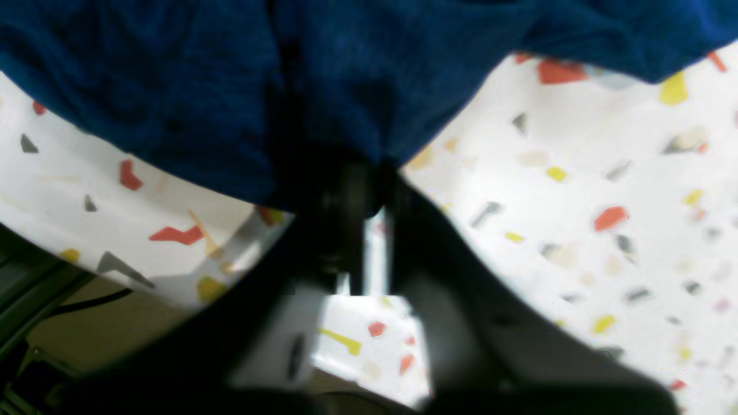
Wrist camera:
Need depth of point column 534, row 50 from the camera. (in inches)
Around 3.8 in.

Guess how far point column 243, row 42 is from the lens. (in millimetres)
Around 93 mm.

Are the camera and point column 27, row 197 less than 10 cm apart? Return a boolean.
False

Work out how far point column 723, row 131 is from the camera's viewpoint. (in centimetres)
Around 10.9 cm.

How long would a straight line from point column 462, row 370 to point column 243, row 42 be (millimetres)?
Around 102 mm.

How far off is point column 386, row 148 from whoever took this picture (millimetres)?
Around 105 mm.

